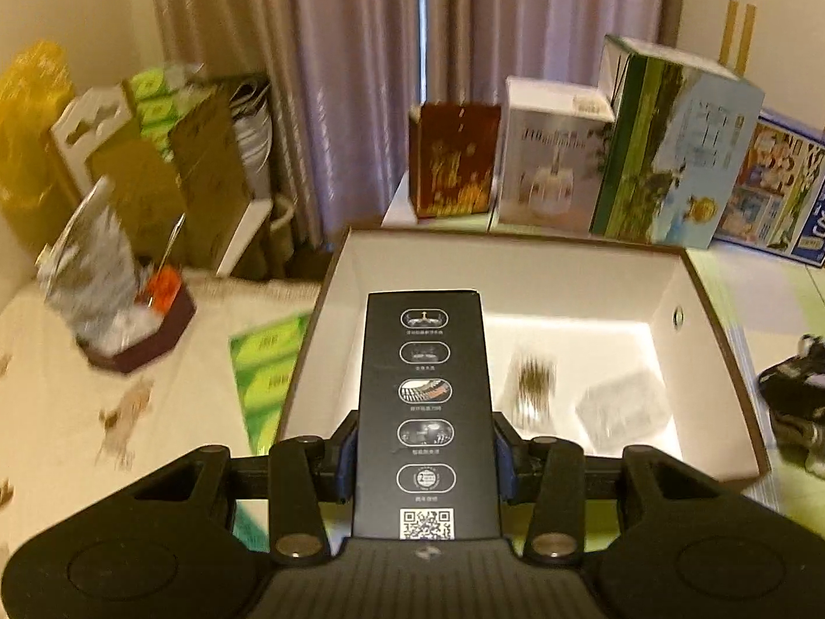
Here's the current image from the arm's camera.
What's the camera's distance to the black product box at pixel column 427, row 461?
4.7 in

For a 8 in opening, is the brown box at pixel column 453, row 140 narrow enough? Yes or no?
Yes

